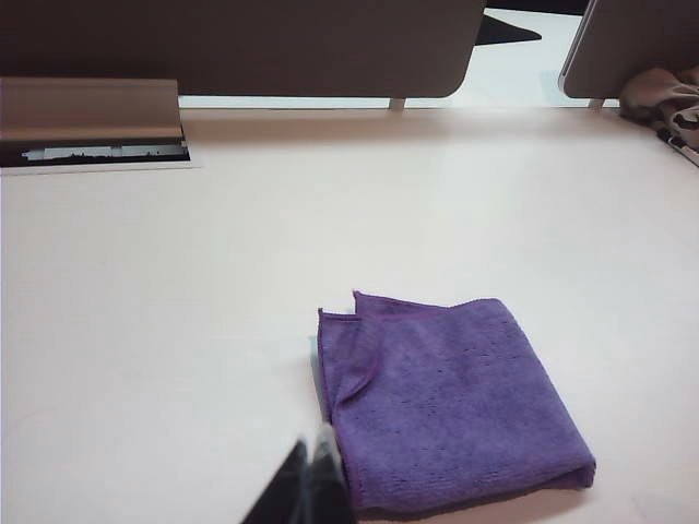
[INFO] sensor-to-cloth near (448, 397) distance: 0.331 meters
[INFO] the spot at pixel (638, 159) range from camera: 0.732 meters
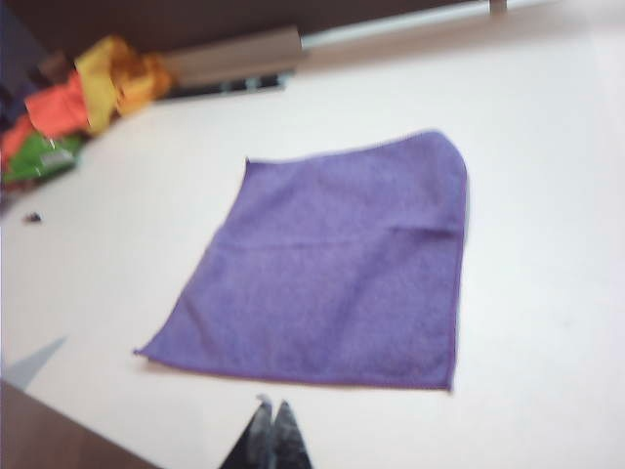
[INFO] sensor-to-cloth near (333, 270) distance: 0.427 meters
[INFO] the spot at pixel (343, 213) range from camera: 0.475 meters
